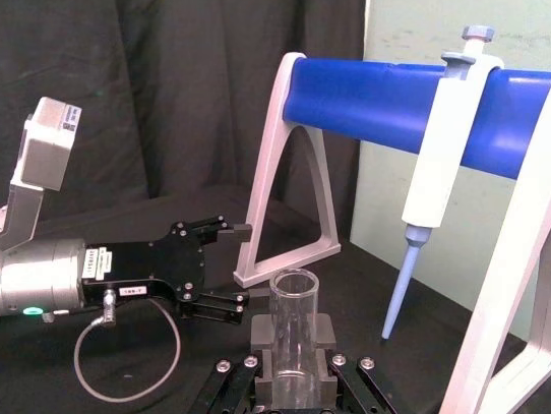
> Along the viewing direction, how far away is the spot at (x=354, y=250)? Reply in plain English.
Estimated at 23.7 inches.
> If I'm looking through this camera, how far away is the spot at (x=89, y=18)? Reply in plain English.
I'd say 23.7 inches.
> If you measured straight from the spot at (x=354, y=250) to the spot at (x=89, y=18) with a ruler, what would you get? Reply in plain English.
The distance is about 21.3 inches.
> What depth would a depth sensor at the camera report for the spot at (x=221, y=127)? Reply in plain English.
Close to 31.8 inches.
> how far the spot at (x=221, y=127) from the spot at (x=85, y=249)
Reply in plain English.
About 20.5 inches, straight-line.
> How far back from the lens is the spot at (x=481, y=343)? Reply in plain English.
About 11.0 inches.
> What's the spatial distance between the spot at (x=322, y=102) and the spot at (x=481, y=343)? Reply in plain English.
My estimate is 10.0 inches.
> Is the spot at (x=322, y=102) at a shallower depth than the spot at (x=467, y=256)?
yep
